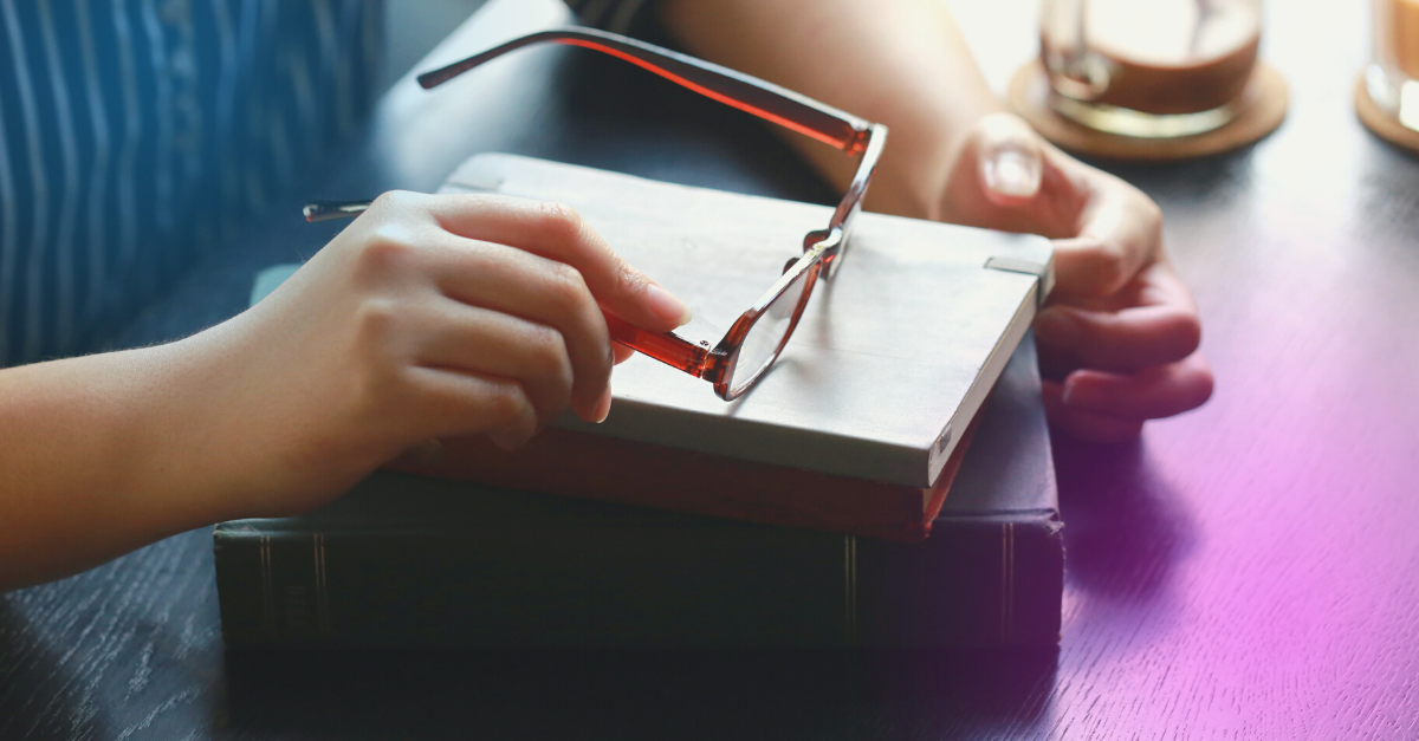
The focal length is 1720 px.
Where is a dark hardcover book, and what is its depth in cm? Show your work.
Position in the image: (658, 563)
Opposite edges: (220, 585), (1060, 545)
Size in the image = √((1060 − 220)² + (585 − 545)²) = 841 px
Actual size ≈ 21.7 cm
Depth = focal length × actual size / size in the image = 1720 × 21.7 / 841 = 44.4 cm
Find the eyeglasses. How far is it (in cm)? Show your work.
Position in the image: (799, 272)
Opposite edges: (510, 41), (816, 280)
Size in the image = √((816 − 510)² + (280 − 41)²) = 388 px
Actual size ≈ 10.9 cm
Depth = focal length × actual size / size in the image = 1720 × 10.9 / 388 = 48.3 cm
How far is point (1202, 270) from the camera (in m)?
0.598
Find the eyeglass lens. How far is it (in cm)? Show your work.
Position in the image: (769, 333)
Opposite edges: (730, 395), (818, 262)
Size in the image = √((818 − 730)² + (395 − 262)²) = 159 px
Actual size ≈ 4.1 cm
Depth = focal length × actual size / size in the image = 1720 × 4.1 / 159 = 44.4 cm
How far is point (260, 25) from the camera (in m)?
0.777
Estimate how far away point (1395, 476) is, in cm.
50.3
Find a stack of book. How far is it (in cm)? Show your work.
Position in the image: (708, 473)
Opposite edges: (220, 580), (1037, 388)
Size in the image = √((1037 − 220)² + (580 − 388)²) = 839 px
Actual size ≈ 21.7 cm
Depth = focal length × actual size / size in the image = 1720 × 21.7 / 839 = 44.5 cm
